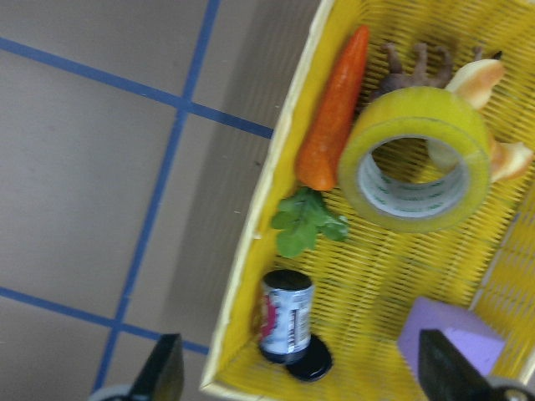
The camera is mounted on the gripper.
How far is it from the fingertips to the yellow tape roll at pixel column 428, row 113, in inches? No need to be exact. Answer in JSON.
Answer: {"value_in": 8}
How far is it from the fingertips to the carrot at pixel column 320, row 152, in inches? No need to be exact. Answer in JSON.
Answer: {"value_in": 8}
